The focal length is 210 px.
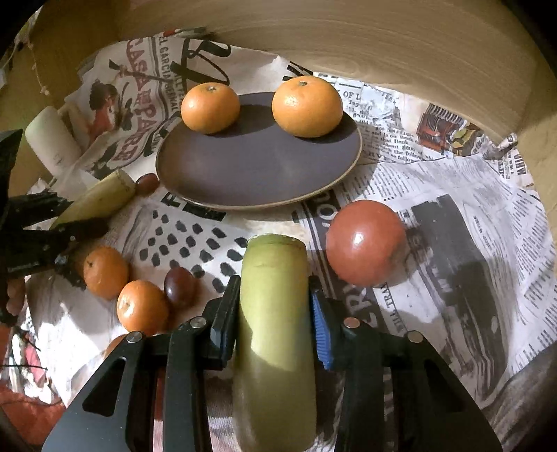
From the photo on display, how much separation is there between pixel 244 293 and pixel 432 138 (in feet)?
0.961

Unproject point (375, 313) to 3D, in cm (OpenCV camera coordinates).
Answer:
(6.1, 4.9, 11.0)

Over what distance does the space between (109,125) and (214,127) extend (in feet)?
0.833

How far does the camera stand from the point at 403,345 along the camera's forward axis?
6.2 centimetres

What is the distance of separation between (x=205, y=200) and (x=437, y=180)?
0.696 feet

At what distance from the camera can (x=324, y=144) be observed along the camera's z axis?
0.600ft

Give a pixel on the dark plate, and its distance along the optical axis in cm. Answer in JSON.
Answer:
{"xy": [257, 167], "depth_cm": 17.6}

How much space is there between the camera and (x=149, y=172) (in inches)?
7.85

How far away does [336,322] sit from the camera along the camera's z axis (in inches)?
3.08

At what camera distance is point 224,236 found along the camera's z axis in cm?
14.6

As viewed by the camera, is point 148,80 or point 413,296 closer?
point 413,296

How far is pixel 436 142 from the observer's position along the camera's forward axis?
202 mm

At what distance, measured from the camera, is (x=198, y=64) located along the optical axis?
21.1 centimetres

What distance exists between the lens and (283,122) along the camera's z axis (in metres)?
0.177

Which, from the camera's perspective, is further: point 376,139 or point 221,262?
point 376,139

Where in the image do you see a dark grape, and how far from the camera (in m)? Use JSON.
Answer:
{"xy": [179, 287], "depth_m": 0.112}

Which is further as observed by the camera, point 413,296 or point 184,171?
point 184,171

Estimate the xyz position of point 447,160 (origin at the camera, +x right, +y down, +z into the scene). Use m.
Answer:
(0.210, -0.084, 0.184)

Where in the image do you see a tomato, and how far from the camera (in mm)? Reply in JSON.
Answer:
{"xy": [366, 241], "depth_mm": 95}

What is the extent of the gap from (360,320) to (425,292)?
0.073 metres
